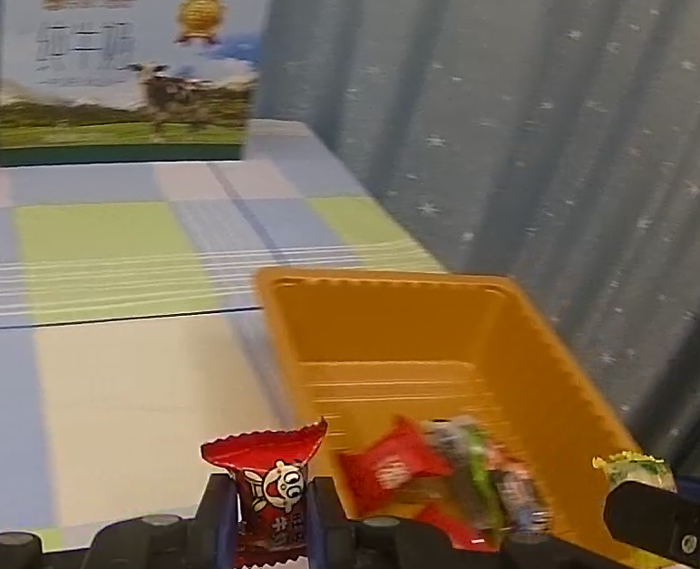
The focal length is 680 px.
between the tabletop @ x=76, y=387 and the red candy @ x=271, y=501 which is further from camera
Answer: tabletop
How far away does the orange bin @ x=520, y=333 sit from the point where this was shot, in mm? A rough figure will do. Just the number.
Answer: 510
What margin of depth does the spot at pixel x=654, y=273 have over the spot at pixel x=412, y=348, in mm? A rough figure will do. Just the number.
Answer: 638
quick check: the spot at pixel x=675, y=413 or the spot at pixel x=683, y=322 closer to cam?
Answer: spot at pixel x=683, y=322
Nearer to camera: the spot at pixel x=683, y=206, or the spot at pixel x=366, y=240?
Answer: spot at pixel x=366, y=240
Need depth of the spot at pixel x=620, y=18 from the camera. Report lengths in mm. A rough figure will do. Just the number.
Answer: 973
